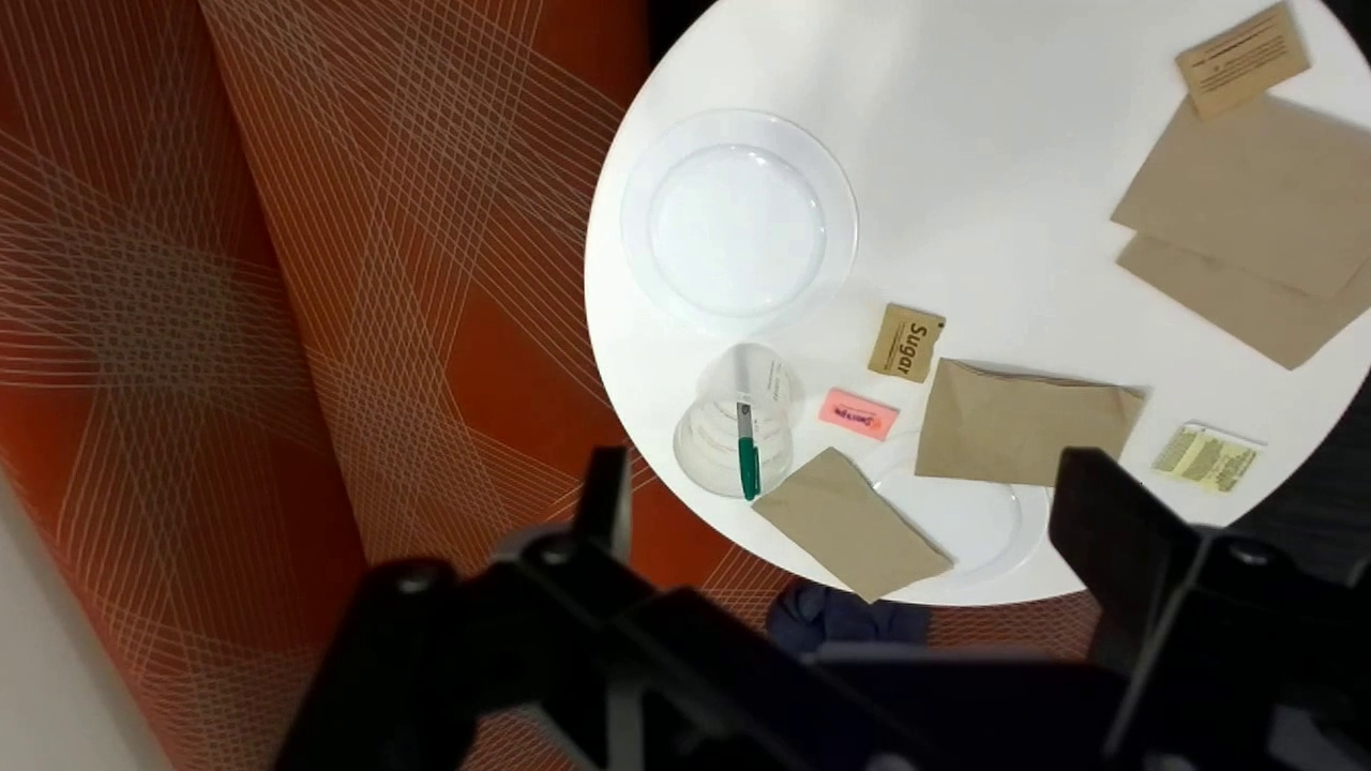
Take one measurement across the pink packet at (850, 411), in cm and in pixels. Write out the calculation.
Actual span ≈ 6.2 cm
Edges: (824, 402), (890, 426)
Apparent span = √((890 - 824)² + (426 - 402)²) = 70 px
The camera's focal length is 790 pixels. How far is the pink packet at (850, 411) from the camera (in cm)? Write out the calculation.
Depth = focal length × actual span / apparent span = 790 × 6.2 / 70 = 70.0 cm
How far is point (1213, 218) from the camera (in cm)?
55.4
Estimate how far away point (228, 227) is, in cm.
103.5
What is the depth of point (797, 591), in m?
1.195
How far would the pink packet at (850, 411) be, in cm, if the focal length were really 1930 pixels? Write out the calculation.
Depth = focal length × actual span / apparent span = 1930 × 6.2 / 70 = 170.9 cm
